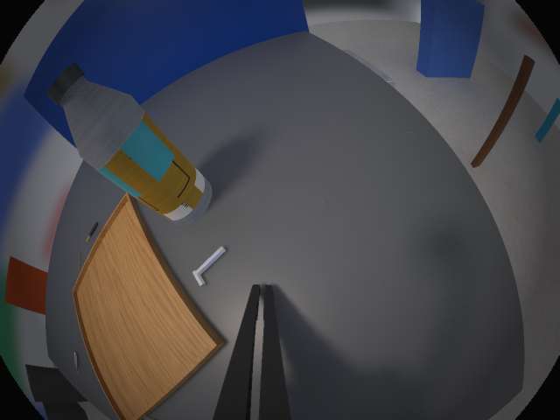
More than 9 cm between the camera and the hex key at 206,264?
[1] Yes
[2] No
1
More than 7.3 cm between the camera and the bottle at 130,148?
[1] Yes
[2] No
1
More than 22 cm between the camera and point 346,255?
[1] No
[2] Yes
1
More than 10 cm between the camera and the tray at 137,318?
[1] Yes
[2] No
1
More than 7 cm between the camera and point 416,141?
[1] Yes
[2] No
1
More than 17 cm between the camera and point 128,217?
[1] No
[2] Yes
2
